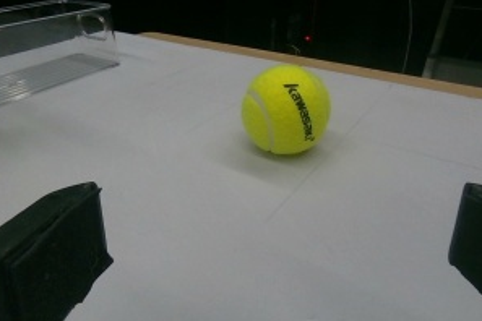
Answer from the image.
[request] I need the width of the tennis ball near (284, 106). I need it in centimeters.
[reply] Around 6.3 centimeters across.
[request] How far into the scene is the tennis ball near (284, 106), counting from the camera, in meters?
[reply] 0.239 meters or so.
